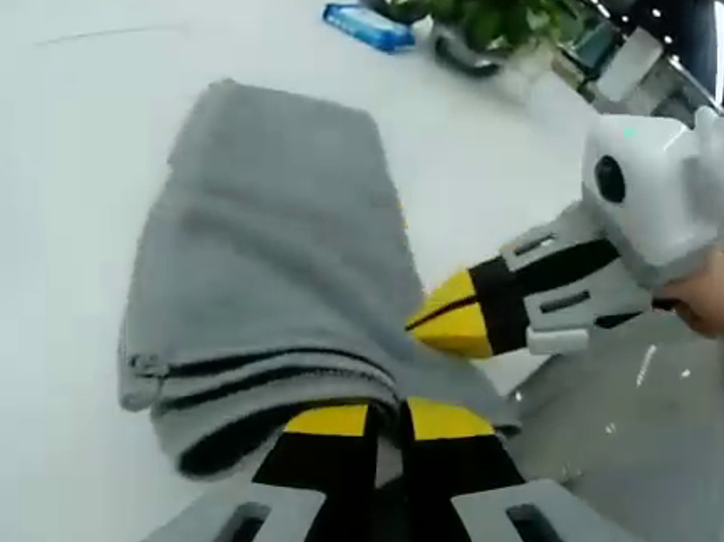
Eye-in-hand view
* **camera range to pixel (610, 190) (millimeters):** 134
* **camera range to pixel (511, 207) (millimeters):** 392
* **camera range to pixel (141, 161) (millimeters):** 232
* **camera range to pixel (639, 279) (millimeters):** 135
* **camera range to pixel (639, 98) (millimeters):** 3906
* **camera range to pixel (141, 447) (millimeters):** 139
